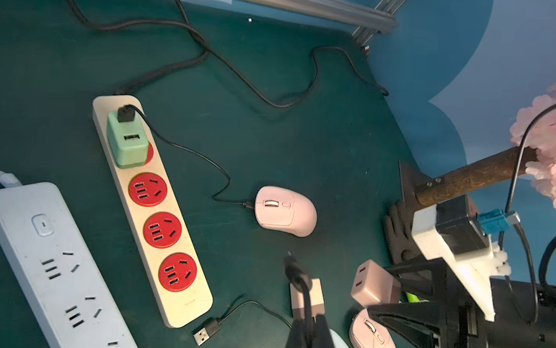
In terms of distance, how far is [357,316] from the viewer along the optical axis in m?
0.391

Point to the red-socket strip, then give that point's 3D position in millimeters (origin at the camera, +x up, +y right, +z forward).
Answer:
[180, 309], at (-126, -94, 275)

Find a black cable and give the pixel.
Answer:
(294, 270)

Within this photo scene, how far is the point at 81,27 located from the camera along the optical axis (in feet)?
1.182

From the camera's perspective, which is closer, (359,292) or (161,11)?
(359,292)

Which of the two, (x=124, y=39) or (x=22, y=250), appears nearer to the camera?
(x=22, y=250)

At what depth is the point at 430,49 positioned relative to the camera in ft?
2.018

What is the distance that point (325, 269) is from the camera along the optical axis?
0.410 metres

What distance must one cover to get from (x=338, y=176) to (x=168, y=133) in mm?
296

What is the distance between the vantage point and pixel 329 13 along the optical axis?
0.549 metres

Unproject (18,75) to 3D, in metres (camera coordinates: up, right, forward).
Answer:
(0.098, -0.270, 0.311)

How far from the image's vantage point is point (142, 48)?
390 mm

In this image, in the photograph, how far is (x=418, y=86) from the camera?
2.151ft

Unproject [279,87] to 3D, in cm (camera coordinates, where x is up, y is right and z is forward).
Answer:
(15.1, 0.7, 49.9)

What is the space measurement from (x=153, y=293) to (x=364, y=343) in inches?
11.39

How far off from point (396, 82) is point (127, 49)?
62.3cm

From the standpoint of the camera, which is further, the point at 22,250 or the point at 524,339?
the point at 22,250

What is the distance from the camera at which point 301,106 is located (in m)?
0.514

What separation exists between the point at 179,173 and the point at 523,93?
0.681 metres
